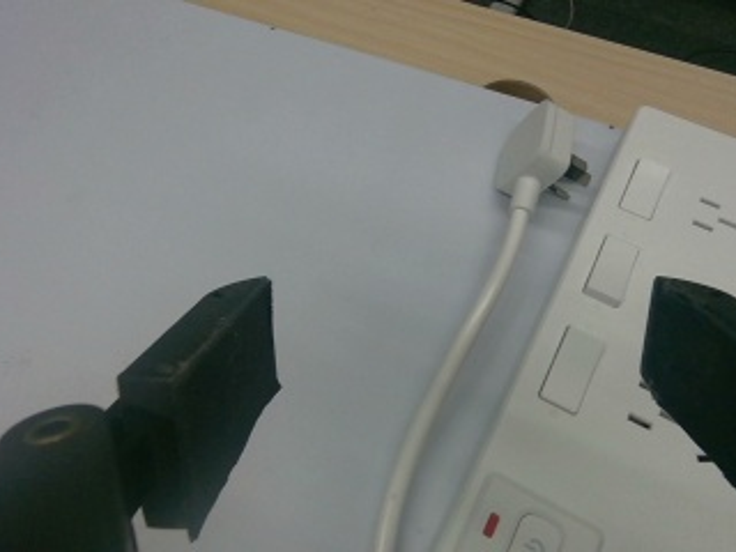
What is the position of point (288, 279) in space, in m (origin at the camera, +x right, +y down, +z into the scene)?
(-0.034, 0.001, 0.219)

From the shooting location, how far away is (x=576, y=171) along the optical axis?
215mm

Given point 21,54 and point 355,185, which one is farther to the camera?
point 21,54

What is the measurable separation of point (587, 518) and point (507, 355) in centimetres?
6.7

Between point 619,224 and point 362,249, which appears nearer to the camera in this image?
point 619,224

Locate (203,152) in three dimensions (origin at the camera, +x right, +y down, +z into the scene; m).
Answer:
(-0.081, -0.061, 0.257)

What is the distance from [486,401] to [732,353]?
124 mm

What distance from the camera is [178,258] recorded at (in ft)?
0.747

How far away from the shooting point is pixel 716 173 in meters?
0.202

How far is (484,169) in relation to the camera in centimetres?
24.2

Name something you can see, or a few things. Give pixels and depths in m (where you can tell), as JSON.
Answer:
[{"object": "power strip", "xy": [615, 348], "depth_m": 0.169}, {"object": "cord", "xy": [447, 369]}]

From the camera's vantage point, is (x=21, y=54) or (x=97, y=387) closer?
(x=97, y=387)

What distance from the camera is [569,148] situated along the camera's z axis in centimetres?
20.6

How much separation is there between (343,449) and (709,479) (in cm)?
12.2

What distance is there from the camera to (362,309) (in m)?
0.211

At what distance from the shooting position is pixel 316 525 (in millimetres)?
173

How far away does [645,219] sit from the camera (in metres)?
0.193

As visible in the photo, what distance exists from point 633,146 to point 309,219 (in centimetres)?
14.9
